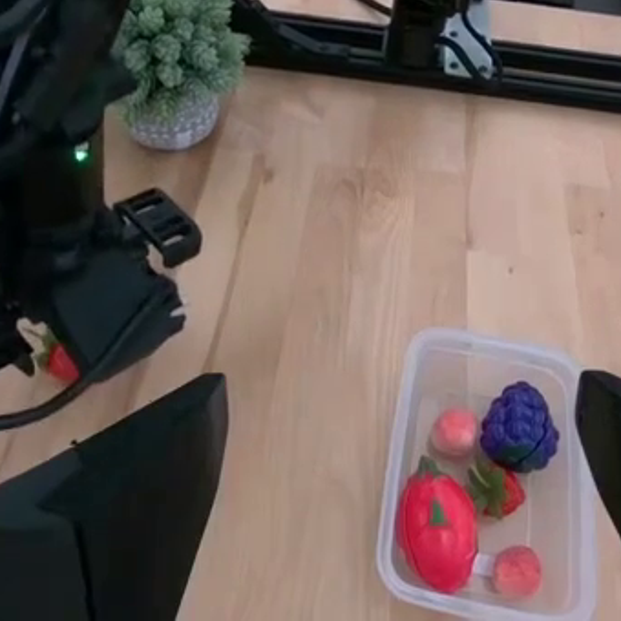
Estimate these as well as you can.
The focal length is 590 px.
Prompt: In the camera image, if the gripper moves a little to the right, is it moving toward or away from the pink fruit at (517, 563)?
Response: Toward

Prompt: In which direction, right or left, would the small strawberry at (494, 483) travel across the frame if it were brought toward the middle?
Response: Left

